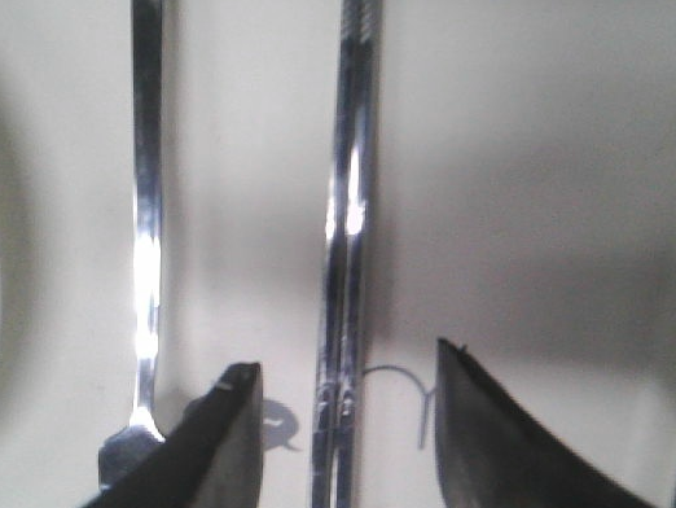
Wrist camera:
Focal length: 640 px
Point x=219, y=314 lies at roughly 170 millimeters from the camera.
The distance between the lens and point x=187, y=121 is 157 millimeters.
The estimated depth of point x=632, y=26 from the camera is 142 millimeters.
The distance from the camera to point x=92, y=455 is 184 millimeters.
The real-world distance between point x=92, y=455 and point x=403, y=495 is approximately 88 millimeters.
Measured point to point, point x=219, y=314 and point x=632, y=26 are 121 millimeters apart.
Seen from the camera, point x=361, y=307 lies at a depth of 165 millimeters.
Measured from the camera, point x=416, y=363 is 169 millimeters away.
